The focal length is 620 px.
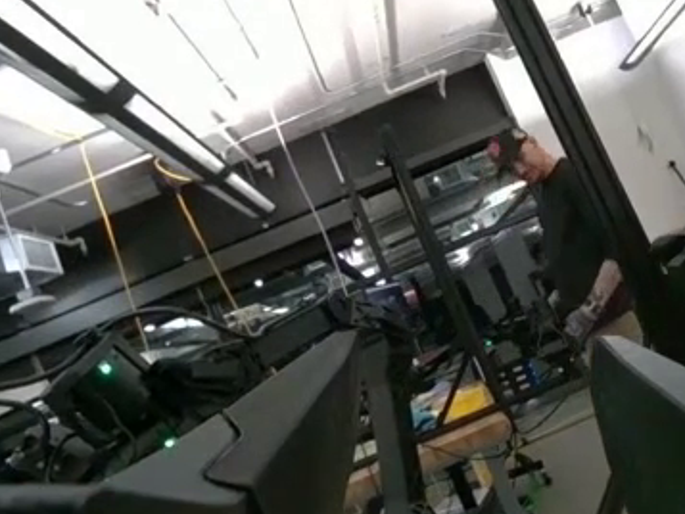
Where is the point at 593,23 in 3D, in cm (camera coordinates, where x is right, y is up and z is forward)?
(202.6, 188.4, 477.6)

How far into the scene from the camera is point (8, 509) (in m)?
0.04

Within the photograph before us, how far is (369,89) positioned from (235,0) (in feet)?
5.65

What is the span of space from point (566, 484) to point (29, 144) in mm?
3955

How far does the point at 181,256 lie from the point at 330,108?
1.76m

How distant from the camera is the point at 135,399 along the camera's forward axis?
545 millimetres

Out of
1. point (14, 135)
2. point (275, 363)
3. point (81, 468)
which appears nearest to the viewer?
point (81, 468)

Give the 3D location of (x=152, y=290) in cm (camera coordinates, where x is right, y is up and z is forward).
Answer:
(-154.3, -27.8, 539.7)

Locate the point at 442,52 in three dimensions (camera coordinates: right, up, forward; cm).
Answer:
(82.4, 167.0, 501.3)

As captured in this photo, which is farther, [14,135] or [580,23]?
[580,23]

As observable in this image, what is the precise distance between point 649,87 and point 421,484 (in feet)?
15.74

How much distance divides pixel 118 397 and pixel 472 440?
1598mm

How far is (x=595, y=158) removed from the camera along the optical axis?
701mm

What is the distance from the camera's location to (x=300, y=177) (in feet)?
17.73

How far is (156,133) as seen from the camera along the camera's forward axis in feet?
9.39

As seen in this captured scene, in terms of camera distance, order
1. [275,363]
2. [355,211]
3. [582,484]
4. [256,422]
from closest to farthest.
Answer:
[256,422] < [275,363] < [582,484] < [355,211]

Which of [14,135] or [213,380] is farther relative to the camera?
[14,135]

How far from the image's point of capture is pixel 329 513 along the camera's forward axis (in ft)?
0.28

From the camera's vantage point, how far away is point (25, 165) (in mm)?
4527

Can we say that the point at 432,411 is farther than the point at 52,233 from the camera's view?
No

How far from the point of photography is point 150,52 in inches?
148.80

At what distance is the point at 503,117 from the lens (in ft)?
17.43

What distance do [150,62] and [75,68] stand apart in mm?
1732
